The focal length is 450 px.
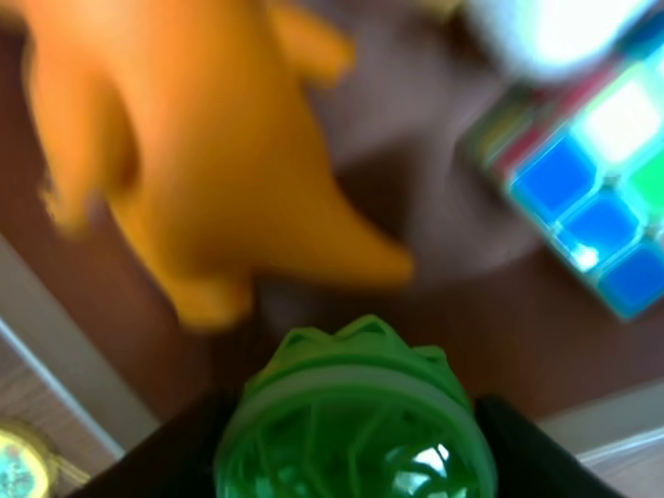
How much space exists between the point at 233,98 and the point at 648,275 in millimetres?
114

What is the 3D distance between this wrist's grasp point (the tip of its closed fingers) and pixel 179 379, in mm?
54

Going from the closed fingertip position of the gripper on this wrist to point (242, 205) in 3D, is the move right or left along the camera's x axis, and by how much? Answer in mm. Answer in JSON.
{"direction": "left", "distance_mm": 26}

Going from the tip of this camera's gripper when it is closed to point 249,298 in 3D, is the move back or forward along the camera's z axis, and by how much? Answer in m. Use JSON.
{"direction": "forward", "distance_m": 0.036}

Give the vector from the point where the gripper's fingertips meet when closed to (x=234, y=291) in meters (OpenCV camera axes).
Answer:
(-0.031, -0.022, 0.030)

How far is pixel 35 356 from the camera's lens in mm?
97

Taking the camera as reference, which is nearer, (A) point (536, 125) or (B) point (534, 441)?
(B) point (534, 441)

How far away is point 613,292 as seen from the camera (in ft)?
0.381

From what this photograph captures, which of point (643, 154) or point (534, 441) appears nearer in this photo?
point (534, 441)

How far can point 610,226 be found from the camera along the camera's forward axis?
0.109m

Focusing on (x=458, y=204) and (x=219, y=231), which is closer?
(x=219, y=231)

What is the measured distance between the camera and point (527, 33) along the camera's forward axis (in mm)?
98

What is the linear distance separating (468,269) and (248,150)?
10.7 centimetres

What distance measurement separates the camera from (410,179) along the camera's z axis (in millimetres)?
165

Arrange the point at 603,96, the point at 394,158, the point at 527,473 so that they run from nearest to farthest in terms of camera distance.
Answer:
1. the point at 527,473
2. the point at 603,96
3. the point at 394,158

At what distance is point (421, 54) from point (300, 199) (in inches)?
2.87

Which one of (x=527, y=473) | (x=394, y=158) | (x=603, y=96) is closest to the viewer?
(x=527, y=473)

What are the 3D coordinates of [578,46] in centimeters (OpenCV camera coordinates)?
(5.6, -4.6, 9.9)

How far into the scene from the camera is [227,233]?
0.365 feet

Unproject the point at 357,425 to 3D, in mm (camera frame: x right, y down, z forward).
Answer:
(4, 30, 77)

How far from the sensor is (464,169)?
162 mm

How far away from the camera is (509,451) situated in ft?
0.238

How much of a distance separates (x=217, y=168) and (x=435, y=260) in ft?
0.330

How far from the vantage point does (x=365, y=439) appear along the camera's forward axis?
0.076 metres

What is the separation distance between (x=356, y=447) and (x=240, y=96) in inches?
3.09

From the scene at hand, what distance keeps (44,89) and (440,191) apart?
0.123 m

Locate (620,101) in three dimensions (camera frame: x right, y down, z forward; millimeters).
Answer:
(66, -34, 98)
